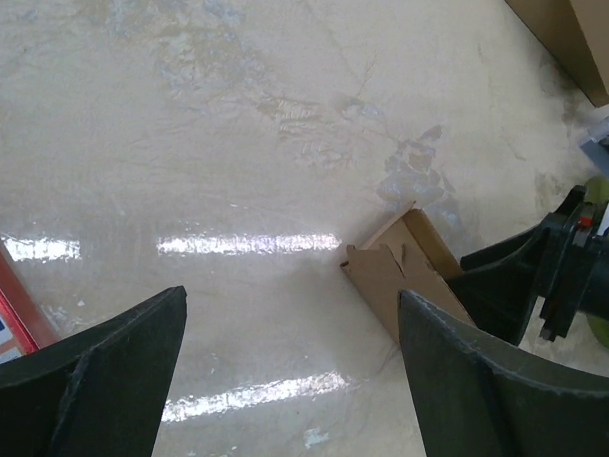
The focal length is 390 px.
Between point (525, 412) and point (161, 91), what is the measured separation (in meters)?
0.299

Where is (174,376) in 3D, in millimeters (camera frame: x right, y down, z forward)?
(-87, 99, 262)

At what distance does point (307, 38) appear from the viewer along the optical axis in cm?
35.2

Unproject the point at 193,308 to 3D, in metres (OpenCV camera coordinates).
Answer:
(-0.078, 0.056, 0.274)

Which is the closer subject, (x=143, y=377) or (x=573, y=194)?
(x=143, y=377)

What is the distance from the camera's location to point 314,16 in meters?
0.359

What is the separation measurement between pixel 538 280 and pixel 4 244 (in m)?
0.334

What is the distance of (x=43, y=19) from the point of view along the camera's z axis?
26.5 centimetres

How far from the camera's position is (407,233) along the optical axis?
14.15 inches

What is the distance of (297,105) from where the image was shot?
33.6 cm

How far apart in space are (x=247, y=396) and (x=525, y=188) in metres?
0.378

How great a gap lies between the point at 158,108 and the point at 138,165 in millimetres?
46

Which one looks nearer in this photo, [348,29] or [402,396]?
[402,396]

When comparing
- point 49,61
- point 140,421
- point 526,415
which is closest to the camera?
point 526,415

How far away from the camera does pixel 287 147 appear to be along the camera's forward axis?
1.067 ft

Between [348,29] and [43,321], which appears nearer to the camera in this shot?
[43,321]

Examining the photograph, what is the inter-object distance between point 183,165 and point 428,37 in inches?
12.01

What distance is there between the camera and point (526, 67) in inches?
19.05

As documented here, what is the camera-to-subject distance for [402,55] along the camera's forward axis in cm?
39.8

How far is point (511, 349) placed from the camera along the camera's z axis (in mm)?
87

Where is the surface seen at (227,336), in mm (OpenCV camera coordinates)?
(-55, 78, 280)

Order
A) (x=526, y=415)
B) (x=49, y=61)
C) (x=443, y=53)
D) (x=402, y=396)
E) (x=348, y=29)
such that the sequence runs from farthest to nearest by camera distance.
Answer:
(x=443, y=53) → (x=348, y=29) → (x=402, y=396) → (x=49, y=61) → (x=526, y=415)

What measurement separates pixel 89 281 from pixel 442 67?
0.394m
